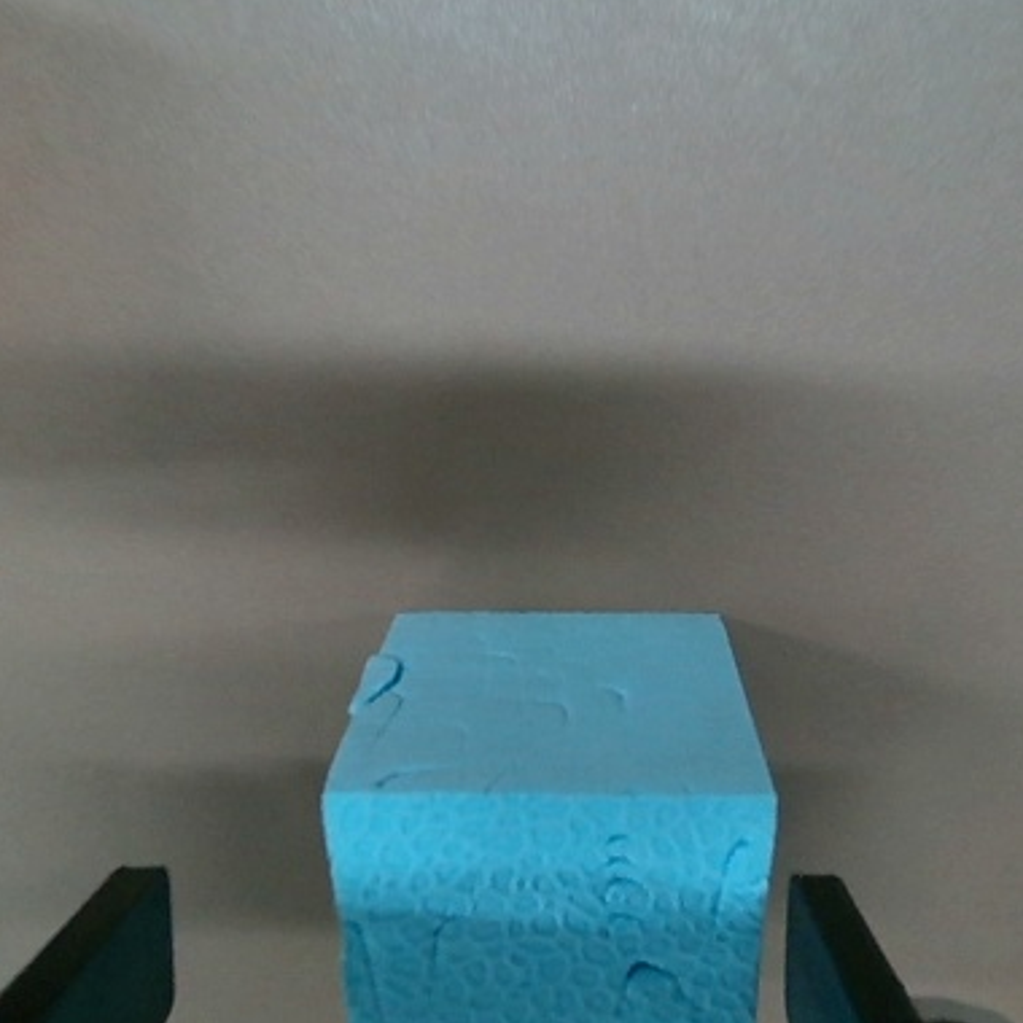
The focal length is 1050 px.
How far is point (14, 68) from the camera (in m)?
0.164
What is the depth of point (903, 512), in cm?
18.3
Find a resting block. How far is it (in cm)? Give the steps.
Location: (550, 792)
Opposite edges: (332, 874), (768, 874)
Apparent span = 768 - 332 = 436 px
Actual span ~ 5.6 cm
Distance from the camera = focal length * actual span / apparent span = 1050 * 5.6 / 436 = 13.5 cm
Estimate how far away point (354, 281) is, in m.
0.173
